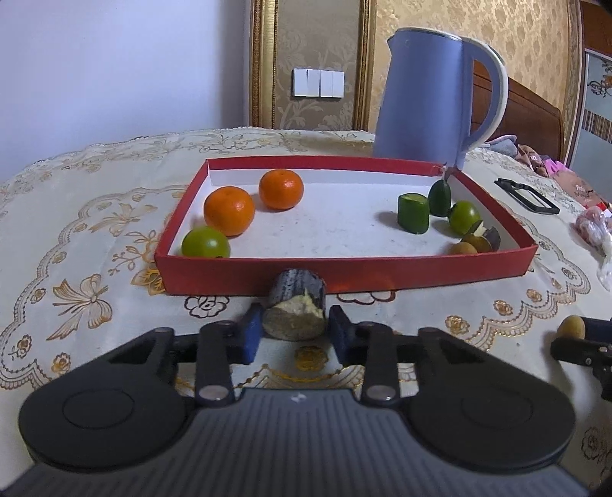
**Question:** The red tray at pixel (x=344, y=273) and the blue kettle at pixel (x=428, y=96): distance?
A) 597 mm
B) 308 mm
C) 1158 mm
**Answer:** B

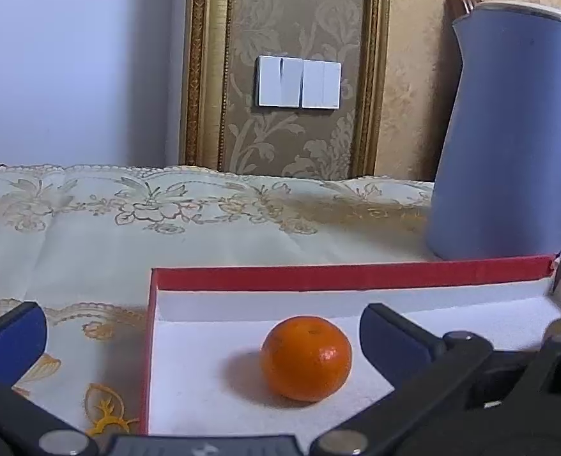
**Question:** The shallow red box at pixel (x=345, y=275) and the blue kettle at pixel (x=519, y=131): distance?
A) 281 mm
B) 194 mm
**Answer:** B

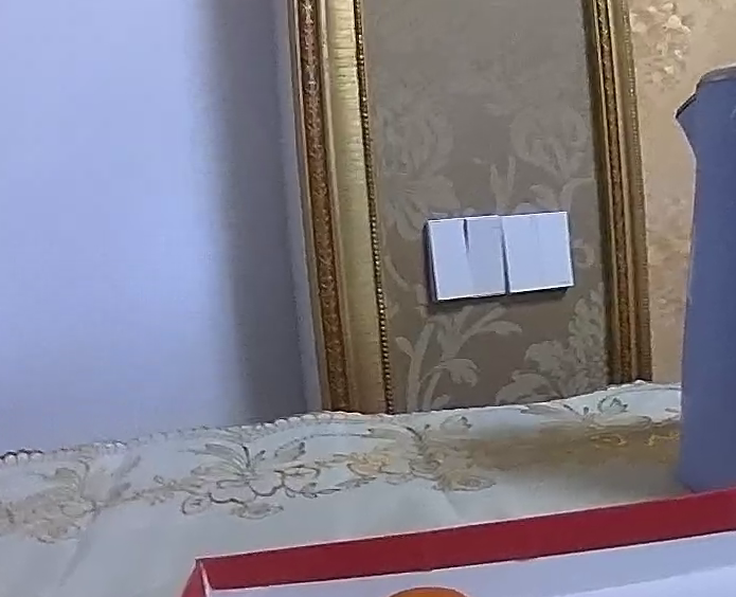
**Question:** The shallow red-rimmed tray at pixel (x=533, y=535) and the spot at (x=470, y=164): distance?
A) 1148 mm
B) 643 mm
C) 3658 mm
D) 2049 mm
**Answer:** B

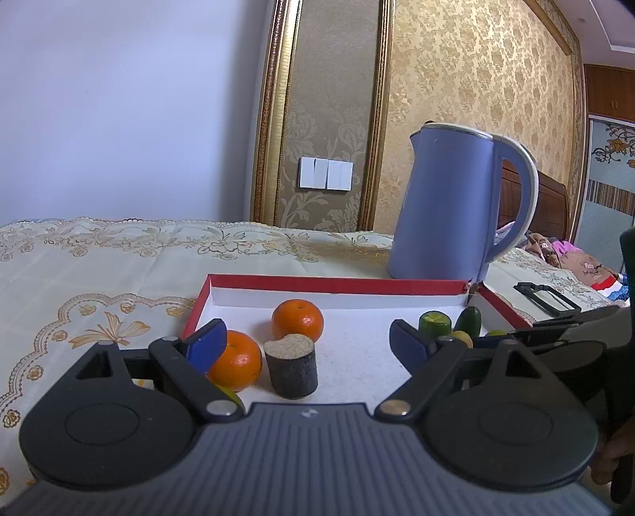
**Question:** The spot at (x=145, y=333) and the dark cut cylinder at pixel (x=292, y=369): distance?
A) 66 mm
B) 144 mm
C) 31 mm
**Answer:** B

